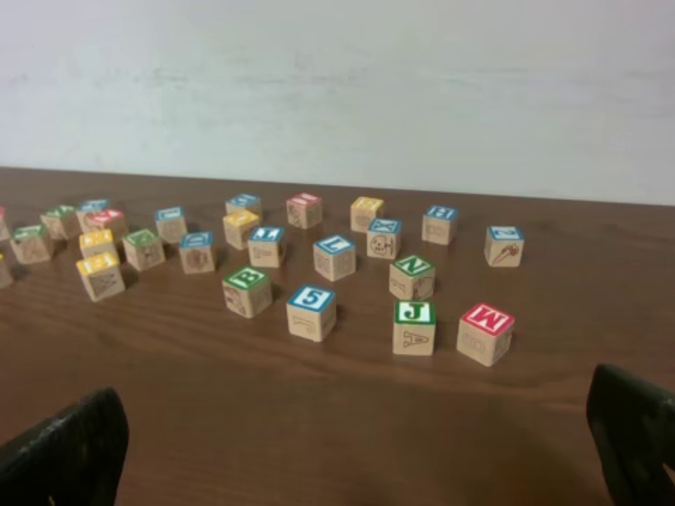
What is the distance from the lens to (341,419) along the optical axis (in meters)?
0.300

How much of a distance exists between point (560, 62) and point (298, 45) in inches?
11.96

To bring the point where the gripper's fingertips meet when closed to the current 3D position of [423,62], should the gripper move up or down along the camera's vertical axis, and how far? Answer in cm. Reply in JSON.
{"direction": "up", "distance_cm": 25.9}

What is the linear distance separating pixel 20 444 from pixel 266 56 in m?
0.576

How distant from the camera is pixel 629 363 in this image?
330 millimetres

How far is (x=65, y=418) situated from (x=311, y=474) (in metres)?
0.216

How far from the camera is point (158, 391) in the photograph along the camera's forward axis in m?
0.327

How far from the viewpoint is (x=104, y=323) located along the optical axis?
0.394 m

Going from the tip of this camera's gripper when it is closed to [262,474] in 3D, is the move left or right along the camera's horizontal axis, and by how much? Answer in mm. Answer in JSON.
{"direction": "left", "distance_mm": 45}

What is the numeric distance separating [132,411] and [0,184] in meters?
0.570

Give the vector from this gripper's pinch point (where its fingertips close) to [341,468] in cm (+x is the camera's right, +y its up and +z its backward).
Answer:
(0.1, -9.3, -17.4)

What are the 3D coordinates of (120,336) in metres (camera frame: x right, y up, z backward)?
(-0.180, -0.070, -0.380)

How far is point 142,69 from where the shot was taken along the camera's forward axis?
2.047 feet

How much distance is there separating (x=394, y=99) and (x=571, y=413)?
40.8cm

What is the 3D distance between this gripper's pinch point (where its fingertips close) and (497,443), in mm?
224

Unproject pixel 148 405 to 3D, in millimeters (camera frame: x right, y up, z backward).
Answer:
(-131, -105, -316)

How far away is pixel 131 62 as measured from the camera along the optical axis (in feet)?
2.041

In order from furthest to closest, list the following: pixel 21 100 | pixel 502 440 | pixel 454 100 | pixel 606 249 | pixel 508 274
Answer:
1. pixel 21 100
2. pixel 454 100
3. pixel 606 249
4. pixel 508 274
5. pixel 502 440

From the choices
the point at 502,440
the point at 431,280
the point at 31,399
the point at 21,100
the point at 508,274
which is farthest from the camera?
the point at 21,100

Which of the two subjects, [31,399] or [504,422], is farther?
[31,399]

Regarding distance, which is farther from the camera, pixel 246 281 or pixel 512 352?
pixel 246 281

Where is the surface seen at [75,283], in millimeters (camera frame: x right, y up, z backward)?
(-259, -30, -452)

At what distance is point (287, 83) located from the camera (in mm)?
586

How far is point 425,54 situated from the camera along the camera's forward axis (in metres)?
0.530

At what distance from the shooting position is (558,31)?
48.4 cm

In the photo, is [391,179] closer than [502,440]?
No

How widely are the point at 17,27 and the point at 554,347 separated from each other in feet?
2.571
